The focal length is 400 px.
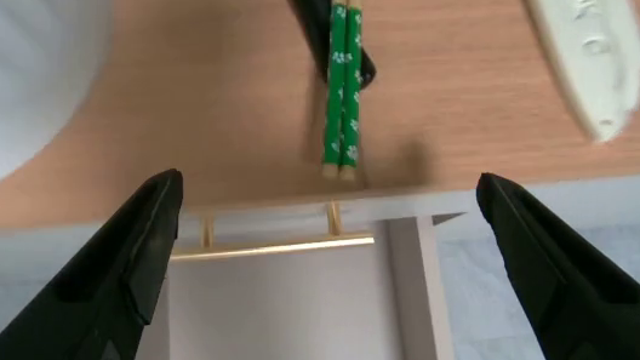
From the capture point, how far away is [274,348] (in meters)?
0.540

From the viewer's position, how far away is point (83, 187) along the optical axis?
17.2cm

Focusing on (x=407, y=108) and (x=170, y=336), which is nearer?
(x=407, y=108)

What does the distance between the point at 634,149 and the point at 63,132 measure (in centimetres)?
26.5

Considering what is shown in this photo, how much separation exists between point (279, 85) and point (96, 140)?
0.088 m

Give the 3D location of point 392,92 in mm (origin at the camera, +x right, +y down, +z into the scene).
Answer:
(34, -42, 194)

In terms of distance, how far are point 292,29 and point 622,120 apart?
163 mm

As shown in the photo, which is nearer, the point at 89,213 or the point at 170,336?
the point at 89,213

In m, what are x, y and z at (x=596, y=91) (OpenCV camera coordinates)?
(0.130, -0.042, 0.193)

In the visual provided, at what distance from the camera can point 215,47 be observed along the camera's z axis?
195 mm

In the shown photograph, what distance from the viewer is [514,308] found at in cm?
89.7

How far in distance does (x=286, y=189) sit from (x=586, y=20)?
0.563ft

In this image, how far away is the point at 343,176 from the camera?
17.5 centimetres

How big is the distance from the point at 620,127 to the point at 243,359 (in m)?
0.504

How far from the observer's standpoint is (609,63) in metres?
0.200

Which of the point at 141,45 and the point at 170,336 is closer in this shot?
the point at 141,45

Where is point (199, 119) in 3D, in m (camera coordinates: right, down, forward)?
(-0.057, -0.028, 0.185)

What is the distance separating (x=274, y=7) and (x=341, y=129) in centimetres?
7.8

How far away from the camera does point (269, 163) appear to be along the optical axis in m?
0.181

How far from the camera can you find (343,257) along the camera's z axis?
56.6 cm

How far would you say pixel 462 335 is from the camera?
2.881ft
